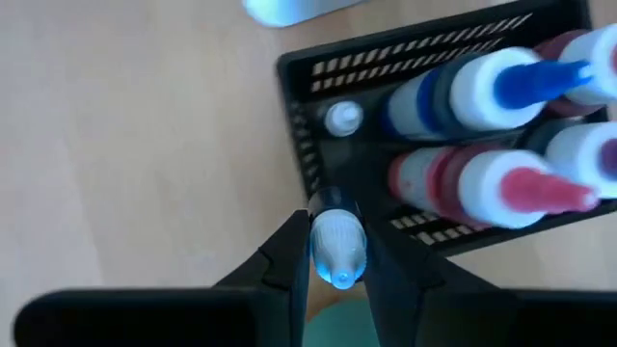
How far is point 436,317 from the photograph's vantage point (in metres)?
0.06

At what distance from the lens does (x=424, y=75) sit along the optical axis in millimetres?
142

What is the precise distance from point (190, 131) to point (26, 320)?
0.560 feet

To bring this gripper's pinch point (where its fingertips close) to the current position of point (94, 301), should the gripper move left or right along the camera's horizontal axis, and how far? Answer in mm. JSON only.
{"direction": "left", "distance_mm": 34}

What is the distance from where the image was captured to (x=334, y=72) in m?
0.17

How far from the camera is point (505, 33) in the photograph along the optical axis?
0.17 m

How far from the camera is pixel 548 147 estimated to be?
121 millimetres

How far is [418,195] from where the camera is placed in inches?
6.13

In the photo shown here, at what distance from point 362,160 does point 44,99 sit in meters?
0.20

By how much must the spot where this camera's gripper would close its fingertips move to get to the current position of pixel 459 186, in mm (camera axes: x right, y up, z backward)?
(48, 13, -12)

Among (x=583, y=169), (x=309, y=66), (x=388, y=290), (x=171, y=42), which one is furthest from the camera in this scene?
(x=171, y=42)

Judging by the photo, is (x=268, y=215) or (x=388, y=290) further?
(x=268, y=215)

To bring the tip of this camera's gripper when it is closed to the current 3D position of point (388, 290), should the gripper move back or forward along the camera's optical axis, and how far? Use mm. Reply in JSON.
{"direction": "back", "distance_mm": 31}

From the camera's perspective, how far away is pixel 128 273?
0.20 metres

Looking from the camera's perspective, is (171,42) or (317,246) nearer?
(317,246)

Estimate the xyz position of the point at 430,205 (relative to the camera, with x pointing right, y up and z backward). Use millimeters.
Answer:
(59, -16, -149)

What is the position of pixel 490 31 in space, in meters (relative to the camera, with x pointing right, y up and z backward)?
(0.096, 0.073, -0.162)

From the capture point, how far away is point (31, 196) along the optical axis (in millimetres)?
191

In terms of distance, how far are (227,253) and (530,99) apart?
17.7 centimetres

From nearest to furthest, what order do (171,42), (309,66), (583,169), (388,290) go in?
(388,290) → (583,169) → (309,66) → (171,42)

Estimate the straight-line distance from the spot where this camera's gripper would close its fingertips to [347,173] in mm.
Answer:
95

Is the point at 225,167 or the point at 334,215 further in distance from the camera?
the point at 225,167

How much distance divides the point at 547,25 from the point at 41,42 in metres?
0.28

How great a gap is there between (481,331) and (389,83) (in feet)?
0.58

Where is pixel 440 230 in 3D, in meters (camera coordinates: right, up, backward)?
(0.072, -0.032, -0.169)

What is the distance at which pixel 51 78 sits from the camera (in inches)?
7.38

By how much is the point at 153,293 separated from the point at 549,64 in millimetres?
113
